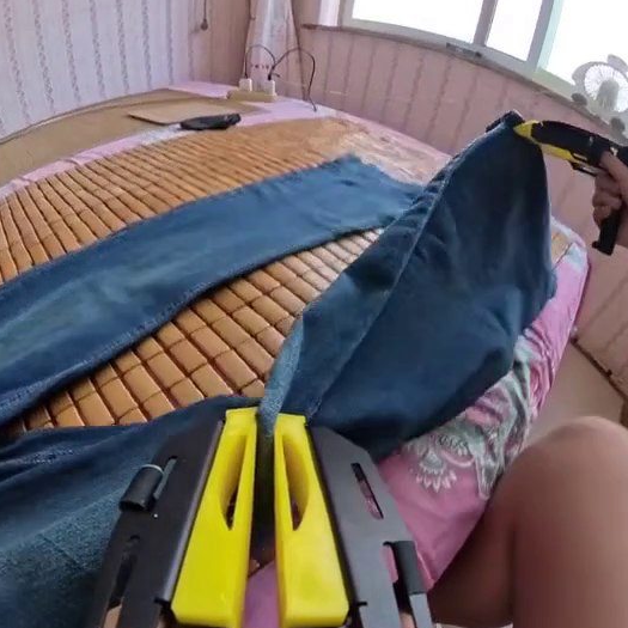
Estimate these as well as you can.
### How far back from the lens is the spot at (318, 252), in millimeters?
Measured from the camera, the spot at (318, 252) is 469 millimeters away.

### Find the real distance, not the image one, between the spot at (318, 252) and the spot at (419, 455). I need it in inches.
distance from the spot at (318, 252) to the spot at (419, 455) is roughly 11.6 inches

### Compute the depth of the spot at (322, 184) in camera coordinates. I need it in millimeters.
The depth of the spot at (322, 184) is 651 millimeters.

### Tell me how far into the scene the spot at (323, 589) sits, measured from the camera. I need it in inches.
Seen from the camera, the spot at (323, 589) lies at a depth of 2.1 inches.

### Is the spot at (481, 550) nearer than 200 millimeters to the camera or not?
no

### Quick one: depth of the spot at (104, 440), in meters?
Along the camera's viewing axis, the spot at (104, 440) is 0.217 meters out.

